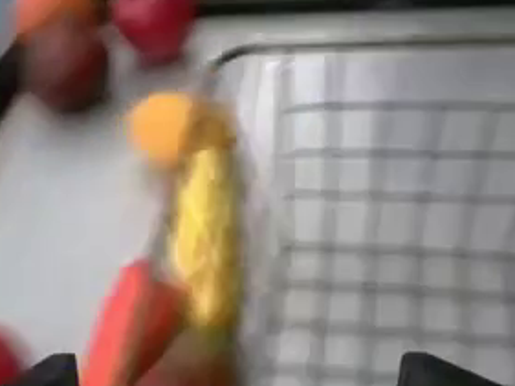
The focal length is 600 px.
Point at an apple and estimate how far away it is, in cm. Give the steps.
Pixel: (151, 6)
Edge pixels: (112, 20), (193, 20)
Size in the image = 193 - 112 = 81 px
Real size ≈ 6.5 cm
Depth = focal length · real size / size in the image = 600 · 6.5 / 81 = 48.1 cm
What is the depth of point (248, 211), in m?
0.394
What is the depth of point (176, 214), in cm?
36.2
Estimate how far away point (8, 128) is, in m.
0.494
